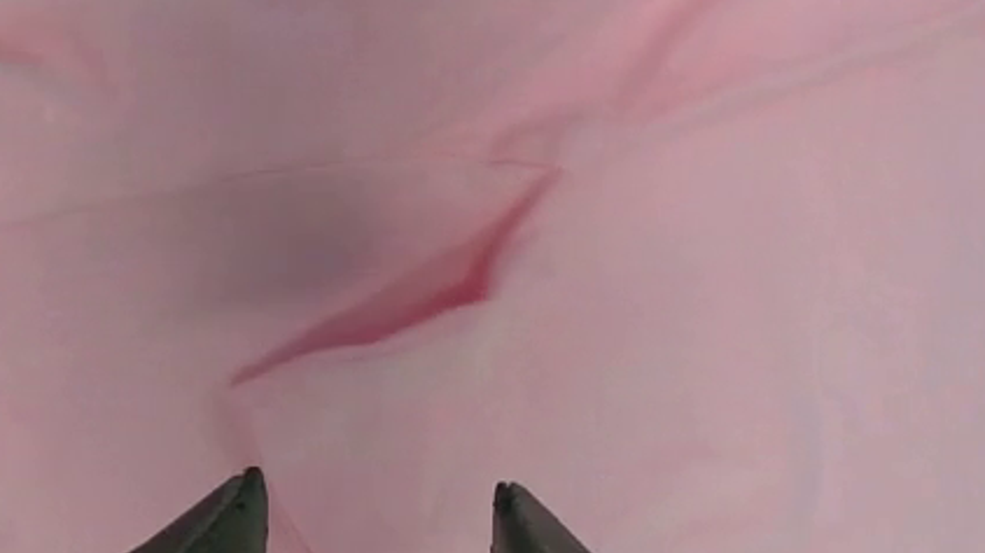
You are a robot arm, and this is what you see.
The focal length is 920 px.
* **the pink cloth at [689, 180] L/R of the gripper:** right
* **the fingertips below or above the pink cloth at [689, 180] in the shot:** below
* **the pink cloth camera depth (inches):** 10.4
